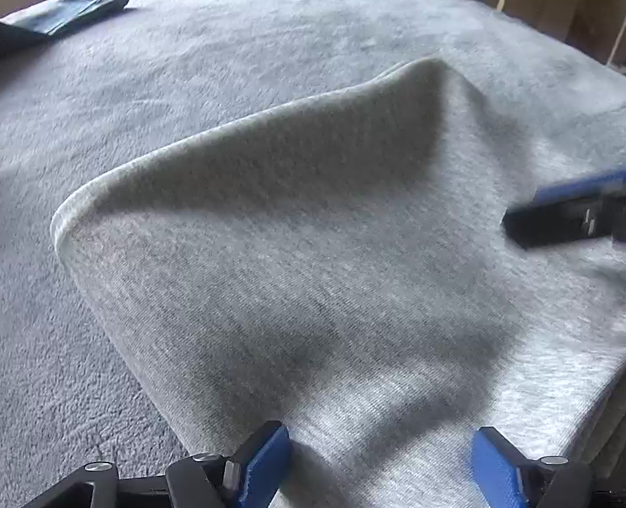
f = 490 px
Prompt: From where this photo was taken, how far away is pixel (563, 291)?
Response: Depth: 18.8 cm.

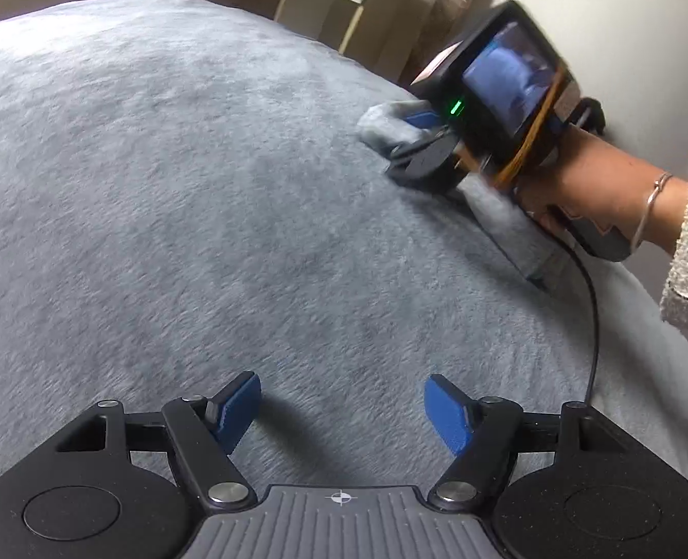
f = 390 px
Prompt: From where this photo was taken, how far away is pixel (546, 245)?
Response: Depth: 26.1 cm.

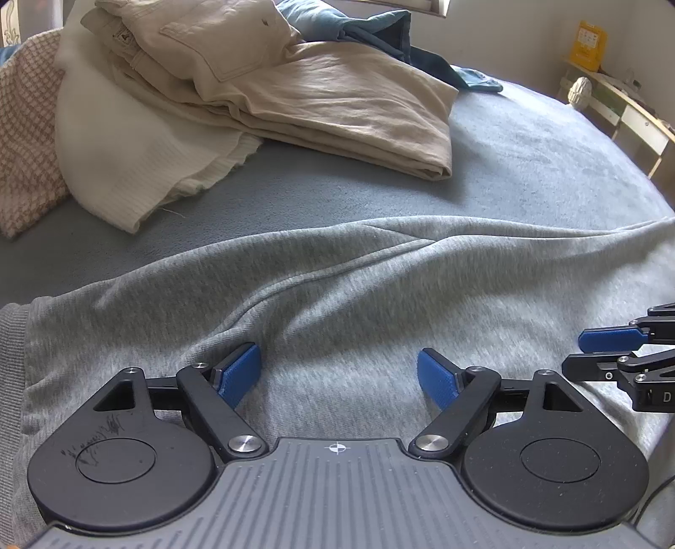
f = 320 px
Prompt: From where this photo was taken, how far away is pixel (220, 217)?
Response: Depth: 23.2 cm.

